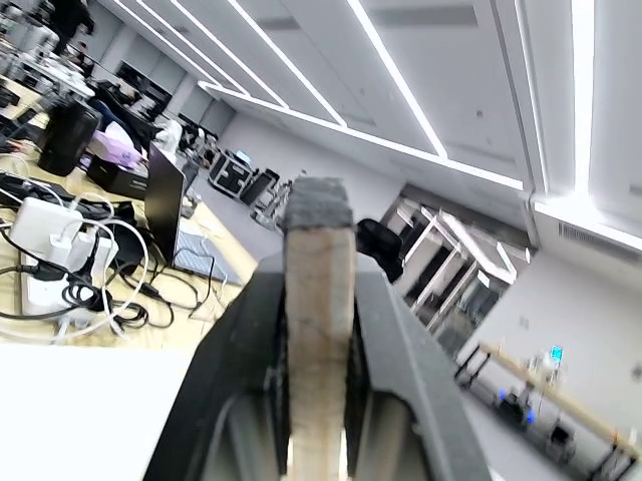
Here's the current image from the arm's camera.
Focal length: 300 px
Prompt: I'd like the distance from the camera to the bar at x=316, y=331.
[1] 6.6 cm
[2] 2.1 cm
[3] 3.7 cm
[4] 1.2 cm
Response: 1

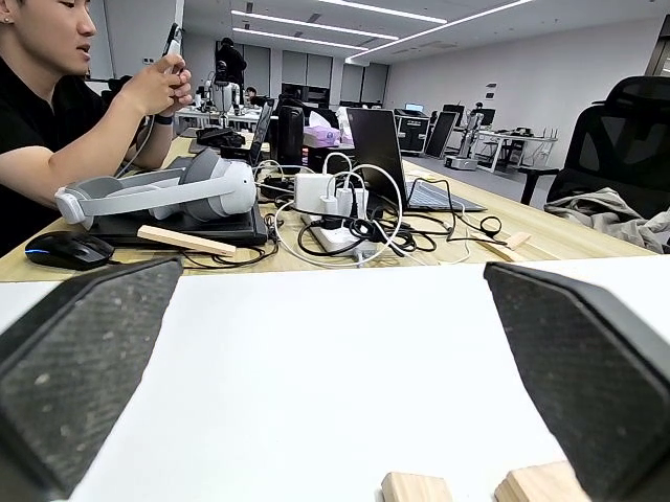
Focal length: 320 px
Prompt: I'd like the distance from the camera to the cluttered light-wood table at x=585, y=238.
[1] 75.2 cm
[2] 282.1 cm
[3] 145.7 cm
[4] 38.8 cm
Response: 1

